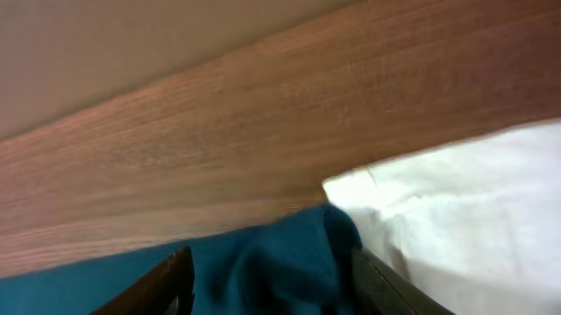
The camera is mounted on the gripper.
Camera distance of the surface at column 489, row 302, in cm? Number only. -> 8.5
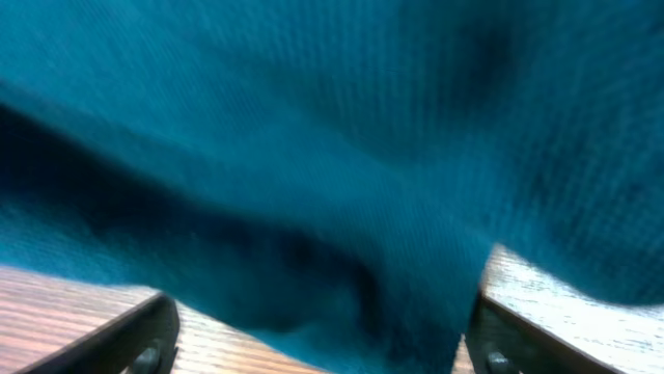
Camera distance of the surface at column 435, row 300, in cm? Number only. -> 10.0
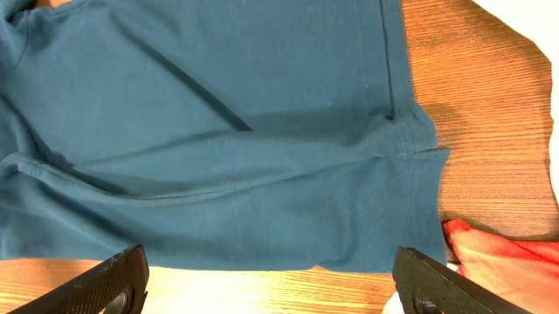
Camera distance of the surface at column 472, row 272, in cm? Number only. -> 21.5
